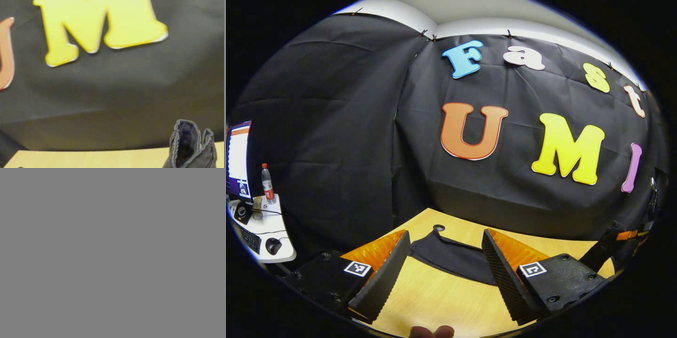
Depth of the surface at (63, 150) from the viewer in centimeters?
About 67.4 cm.
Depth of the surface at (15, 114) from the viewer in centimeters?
About 64.7 cm.
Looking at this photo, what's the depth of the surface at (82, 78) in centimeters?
About 50.6 cm.
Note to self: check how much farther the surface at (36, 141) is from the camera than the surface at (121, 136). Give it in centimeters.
About 13.8 cm.
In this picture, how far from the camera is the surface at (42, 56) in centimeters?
About 53.1 cm.
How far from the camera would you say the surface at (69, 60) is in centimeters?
About 50.5 cm.
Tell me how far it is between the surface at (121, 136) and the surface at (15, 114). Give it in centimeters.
About 45.3 cm.
